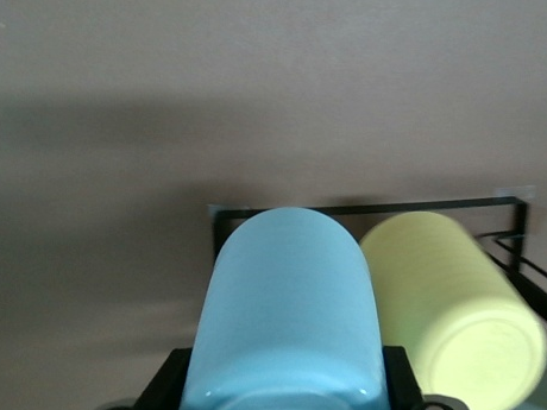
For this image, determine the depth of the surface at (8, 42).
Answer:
276 mm from the camera.
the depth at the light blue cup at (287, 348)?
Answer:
It's about 118 mm away.
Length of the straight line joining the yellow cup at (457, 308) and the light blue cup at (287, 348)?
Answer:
About 104 mm.
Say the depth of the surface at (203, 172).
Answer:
Around 310 mm.
